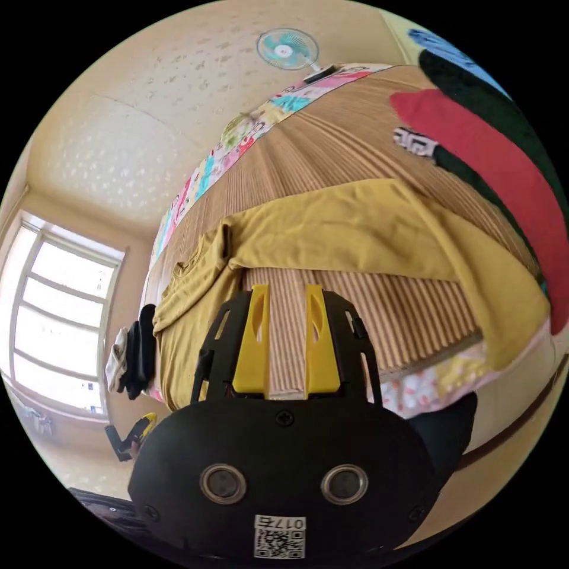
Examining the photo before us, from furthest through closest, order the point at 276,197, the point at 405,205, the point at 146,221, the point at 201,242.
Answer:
the point at 146,221 > the point at 201,242 > the point at 276,197 > the point at 405,205

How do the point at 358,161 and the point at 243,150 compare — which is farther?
the point at 243,150

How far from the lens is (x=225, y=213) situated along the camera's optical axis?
49.1 cm

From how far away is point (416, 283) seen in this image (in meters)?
0.16

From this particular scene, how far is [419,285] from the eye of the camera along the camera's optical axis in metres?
0.15

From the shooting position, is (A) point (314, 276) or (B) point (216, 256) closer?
(A) point (314, 276)

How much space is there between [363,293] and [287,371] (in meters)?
0.15

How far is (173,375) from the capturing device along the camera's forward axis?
0.40 m

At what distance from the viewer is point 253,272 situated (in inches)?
12.50

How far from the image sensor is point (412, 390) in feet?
0.43

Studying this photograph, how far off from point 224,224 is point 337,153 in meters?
0.31

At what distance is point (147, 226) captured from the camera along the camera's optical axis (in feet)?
5.14

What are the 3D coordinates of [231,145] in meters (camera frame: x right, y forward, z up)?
(-0.344, 0.813, 0.947)

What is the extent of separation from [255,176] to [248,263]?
0.33 meters

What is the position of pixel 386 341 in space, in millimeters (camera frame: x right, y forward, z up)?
(115, 161, -57)

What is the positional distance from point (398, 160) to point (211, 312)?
0.47 meters

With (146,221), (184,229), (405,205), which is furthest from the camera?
(146,221)

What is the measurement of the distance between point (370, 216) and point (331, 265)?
94mm

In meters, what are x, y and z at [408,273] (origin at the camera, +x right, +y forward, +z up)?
(0.147, 0.164, 0.020)

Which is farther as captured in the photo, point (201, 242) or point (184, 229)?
point (184, 229)

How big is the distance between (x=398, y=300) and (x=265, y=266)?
0.715ft

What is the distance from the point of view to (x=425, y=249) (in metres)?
0.15

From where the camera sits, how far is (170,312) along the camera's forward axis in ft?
1.62
